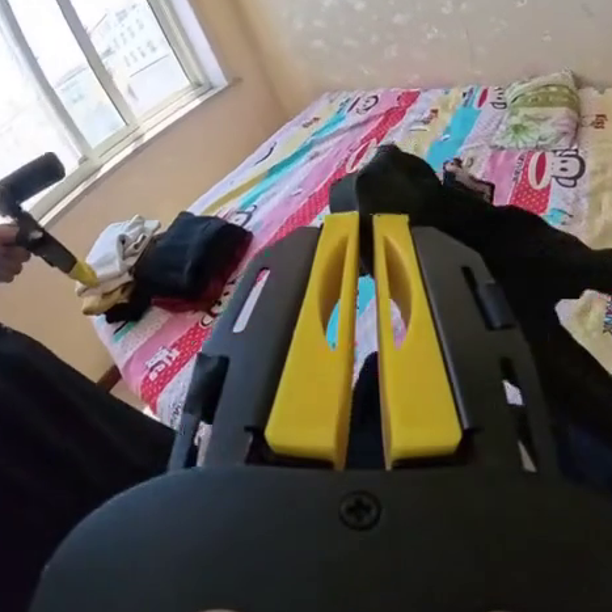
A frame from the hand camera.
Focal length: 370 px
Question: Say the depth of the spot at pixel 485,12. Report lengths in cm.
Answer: 82.6 centimetres

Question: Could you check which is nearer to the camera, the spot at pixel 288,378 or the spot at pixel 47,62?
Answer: The spot at pixel 288,378

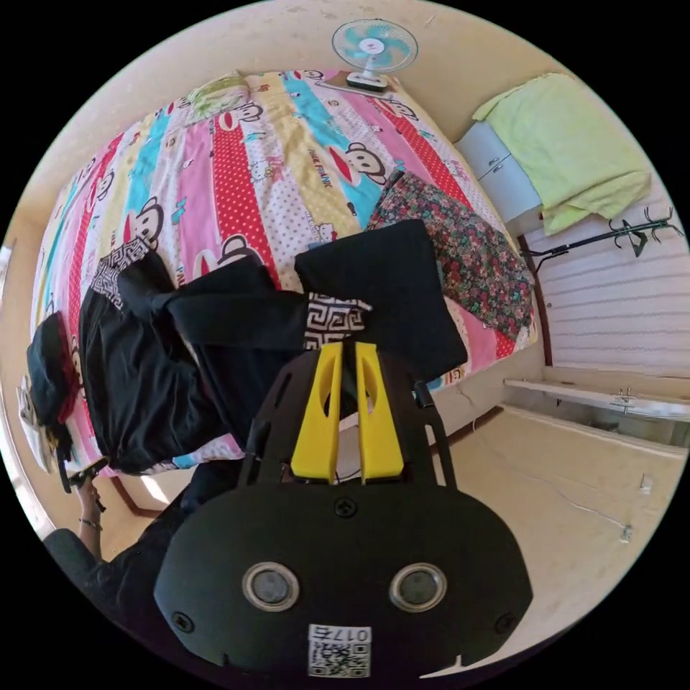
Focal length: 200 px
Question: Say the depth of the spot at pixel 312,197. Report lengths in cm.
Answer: 34.5 centimetres

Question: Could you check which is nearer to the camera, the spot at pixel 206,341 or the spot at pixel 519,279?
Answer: The spot at pixel 206,341

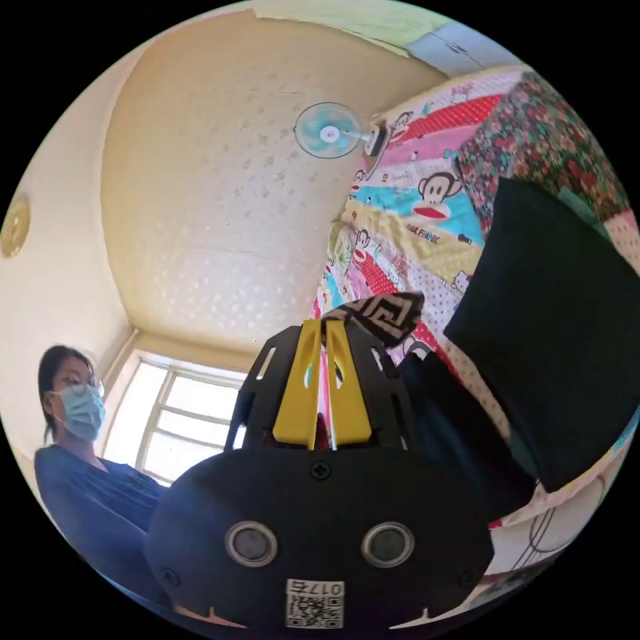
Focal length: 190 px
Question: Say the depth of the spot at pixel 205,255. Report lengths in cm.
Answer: 118.2 centimetres

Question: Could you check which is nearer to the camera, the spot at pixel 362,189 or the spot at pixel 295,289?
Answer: The spot at pixel 362,189

